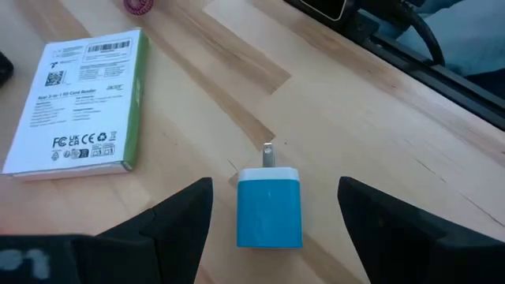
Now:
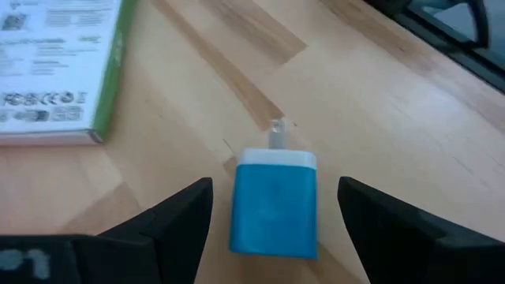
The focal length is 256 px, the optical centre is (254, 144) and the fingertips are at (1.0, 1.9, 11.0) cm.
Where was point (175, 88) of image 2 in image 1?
[186, 120]
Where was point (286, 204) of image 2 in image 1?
[277, 209]
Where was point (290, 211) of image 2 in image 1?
[280, 214]
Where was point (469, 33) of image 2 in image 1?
[426, 53]
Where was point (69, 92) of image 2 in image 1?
[103, 132]
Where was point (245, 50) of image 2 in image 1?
[240, 84]
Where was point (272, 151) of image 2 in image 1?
[265, 169]
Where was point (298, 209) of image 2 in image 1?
[286, 212]
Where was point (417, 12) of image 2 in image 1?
[382, 37]
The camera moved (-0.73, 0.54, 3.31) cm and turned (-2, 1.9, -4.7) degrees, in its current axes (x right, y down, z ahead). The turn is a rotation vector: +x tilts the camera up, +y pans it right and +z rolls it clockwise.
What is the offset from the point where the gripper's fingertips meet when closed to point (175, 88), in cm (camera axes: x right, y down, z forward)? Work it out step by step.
Same point in image 1: (186, 120)
Lens distortion: small
Corrected for the turn = (186, 120) rotated by (2, -1.9, 4.7) degrees = (179, 105)
Disparity in y = 105 - 88 = 17 px
Pixels from centre = 105 - 144 = -39 px
Depth = (focal length × move down - pixels from centre × move ahead) / disparity = (256 × 0.54 - (-39) × 3.31) / 17 = (138.24 - (-129.09)) / 17 = 267.33 / 17 = 15.7 cm
Right of the camera = (x - centre x) × depth / focal length = (175 - 254) × 15.7 / 256 = -4.8 cm
Down from the camera = (y - centre y) × depth / focal length = (88 - 144) × 15.7 / 256 = -3.4 cm
Offset = (right, down, depth) - fingertips = (-4.8, -3.4, 15.7) - (1.0, 1.9, 11.0) = (-5.8, -5.3, 4.7) cm
Is that point where the fingertips would close? no
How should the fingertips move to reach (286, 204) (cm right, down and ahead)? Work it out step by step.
Same point in image 1: (277, 209)
Lens distortion: small
Corrected for the turn = (277, 209) rotated by (2, -1.9, 4.7) degrees = (263, 201)
Disparity in x = 263 - 286 = -23 px
Pixels from centre = 263 - 254 = 9 px
Depth = (focal length × move right - pixels from centre × move ahead) / disparity = (256 × (-0.73) - 9 × 3.31) / (-23) = (-186.88 - 29.79) / (-23) = -216.67 / (-23) = 9.4 cm
Right of the camera = (x - centre x) × depth / focal length = (286 - 254) × 9.4 / 256 = 1.2 cm
Down from the camera = (y - centre y) × depth / focal length = (204 - 144) × 9.4 / 256 = 2.2 cm
Offset = (right, down, depth) - fingertips = (1.2, 2.2, 9.4) - (1.0, 1.9, 11.0) = (0.2, 0.3, -1.6) cm
Is that point where the fingertips would close? yes
